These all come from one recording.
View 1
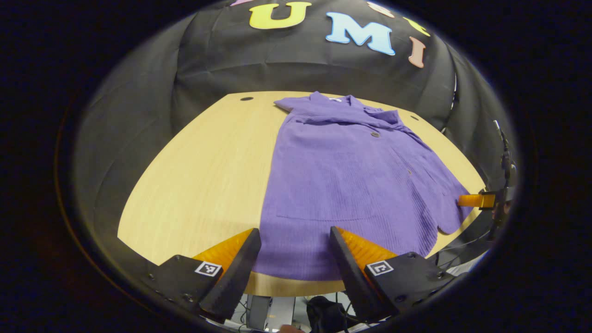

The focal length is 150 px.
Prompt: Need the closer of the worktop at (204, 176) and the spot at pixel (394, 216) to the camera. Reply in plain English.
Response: That's the spot at pixel (394, 216).

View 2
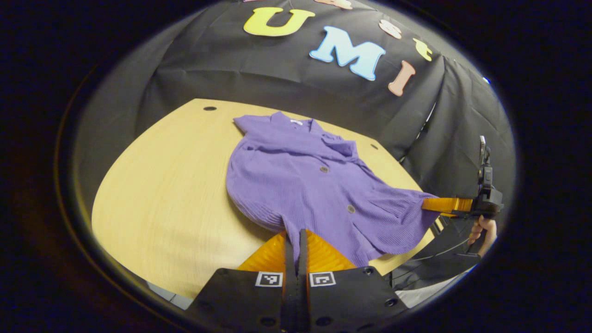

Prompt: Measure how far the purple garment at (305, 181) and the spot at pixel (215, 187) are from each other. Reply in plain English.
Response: That's roughly 18.5cm.

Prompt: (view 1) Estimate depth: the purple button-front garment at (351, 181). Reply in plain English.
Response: Approximately 22.0cm.

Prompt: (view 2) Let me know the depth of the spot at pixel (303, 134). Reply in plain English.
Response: Roughly 50.0cm.

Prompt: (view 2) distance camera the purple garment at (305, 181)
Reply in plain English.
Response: Roughly 31.5cm from the viewpoint.

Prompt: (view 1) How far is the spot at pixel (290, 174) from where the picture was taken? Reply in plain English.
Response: It's about 22.7cm away.

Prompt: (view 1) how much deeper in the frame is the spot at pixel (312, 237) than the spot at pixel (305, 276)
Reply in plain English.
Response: 3.6cm more distance.

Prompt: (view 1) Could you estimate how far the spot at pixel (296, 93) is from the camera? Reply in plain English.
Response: Close to 65.2cm.

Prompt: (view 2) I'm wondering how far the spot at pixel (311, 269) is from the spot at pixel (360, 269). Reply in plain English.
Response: Around 3.3cm, point to point.

